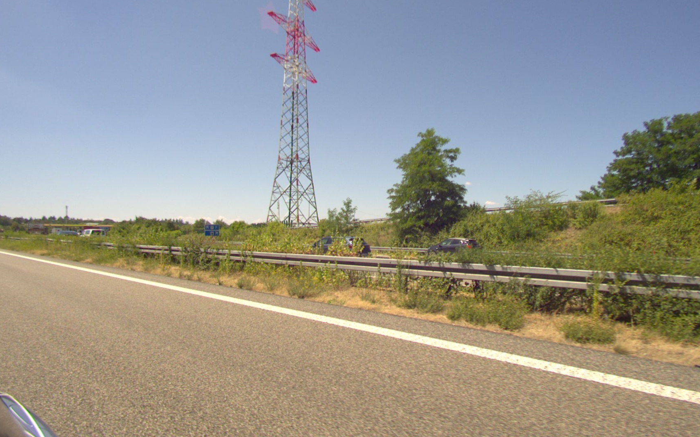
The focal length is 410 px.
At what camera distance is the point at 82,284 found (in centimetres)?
1205

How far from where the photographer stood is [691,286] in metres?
5.45

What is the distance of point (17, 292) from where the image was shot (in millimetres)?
10467

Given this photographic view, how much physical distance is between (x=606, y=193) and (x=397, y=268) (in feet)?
150

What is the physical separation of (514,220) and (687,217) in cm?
1091

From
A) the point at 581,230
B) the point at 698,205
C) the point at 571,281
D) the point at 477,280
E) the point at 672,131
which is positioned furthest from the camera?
the point at 672,131

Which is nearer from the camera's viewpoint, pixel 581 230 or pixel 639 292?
pixel 639 292

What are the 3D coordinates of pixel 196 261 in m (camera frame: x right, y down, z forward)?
(-5.60, 1.53, 15.13)

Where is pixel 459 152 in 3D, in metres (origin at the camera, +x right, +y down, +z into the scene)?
(10.65, -6.21, 39.45)

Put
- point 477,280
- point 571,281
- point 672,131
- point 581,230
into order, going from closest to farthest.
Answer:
point 571,281, point 477,280, point 581,230, point 672,131

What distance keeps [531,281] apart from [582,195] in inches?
1846

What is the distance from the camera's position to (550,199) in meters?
34.3

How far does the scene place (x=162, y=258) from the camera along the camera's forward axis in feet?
57.4

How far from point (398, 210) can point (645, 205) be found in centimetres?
2077

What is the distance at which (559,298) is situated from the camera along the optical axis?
6.80 m

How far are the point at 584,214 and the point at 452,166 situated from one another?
1242 cm

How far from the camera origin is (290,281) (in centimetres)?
1057

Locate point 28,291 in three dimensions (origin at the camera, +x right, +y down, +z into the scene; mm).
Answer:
(-8112, 1812, 10564)

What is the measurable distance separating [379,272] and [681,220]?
2642 cm

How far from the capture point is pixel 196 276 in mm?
13450

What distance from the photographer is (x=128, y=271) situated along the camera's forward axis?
1562 centimetres

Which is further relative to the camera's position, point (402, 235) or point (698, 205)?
point (402, 235)

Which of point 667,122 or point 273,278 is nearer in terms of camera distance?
point 273,278
